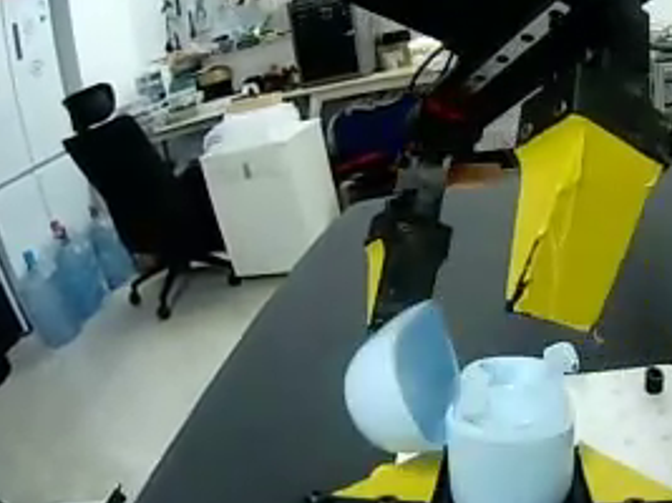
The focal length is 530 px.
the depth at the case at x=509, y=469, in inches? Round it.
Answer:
3 inches.
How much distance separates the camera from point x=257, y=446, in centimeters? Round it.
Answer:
32 centimeters.
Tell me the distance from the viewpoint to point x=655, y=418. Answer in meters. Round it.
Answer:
0.22 meters.
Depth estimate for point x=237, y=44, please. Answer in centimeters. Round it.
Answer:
319 centimeters.
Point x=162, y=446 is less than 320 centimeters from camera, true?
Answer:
Yep.
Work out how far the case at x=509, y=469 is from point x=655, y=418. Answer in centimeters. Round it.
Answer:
20 centimeters.
